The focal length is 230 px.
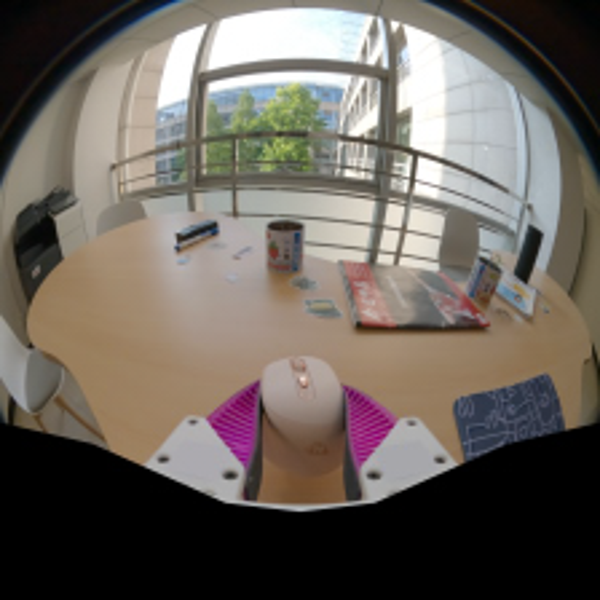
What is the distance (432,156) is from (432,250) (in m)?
0.792

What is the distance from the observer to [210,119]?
135.6cm

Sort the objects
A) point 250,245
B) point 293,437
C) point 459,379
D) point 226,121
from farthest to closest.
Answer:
point 226,121 > point 250,245 > point 459,379 > point 293,437

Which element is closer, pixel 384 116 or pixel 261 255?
pixel 261 255

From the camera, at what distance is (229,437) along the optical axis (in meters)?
0.084

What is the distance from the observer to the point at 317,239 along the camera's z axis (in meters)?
1.838

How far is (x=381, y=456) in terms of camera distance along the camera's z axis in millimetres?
71

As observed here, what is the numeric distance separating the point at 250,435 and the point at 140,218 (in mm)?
1474

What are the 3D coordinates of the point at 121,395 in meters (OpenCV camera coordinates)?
(-0.213, 0.115, 0.198)

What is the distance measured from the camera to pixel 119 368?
0.751ft

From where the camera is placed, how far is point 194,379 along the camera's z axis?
0.784 feet

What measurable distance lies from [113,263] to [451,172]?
7.010ft

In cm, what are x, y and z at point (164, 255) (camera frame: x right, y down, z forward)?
(-33.8, -10.8, 50.8)

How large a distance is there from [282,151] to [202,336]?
1621 mm

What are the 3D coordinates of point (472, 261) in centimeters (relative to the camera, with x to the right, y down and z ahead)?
(114.8, -25.4, 123.3)

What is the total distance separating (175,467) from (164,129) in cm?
239.1

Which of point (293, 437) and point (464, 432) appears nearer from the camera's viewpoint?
point (293, 437)

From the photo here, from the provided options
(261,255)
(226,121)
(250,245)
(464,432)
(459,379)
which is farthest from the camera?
(226,121)

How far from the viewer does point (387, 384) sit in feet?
0.813

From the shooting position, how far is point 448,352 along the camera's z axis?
0.289 meters

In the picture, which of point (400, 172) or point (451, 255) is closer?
point (451, 255)

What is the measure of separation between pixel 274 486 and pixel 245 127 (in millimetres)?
1959

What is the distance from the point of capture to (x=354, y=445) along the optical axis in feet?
0.269
